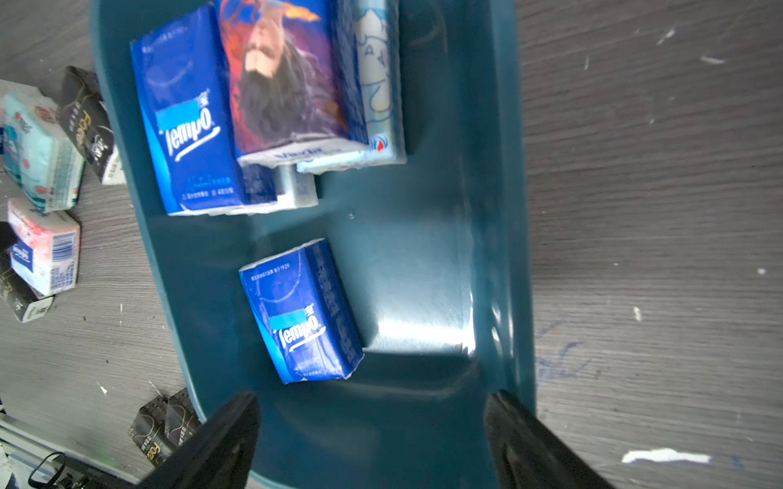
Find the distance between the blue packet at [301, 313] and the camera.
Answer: roughly 15.3cm
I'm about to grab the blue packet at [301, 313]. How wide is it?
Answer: roughly 5.3cm
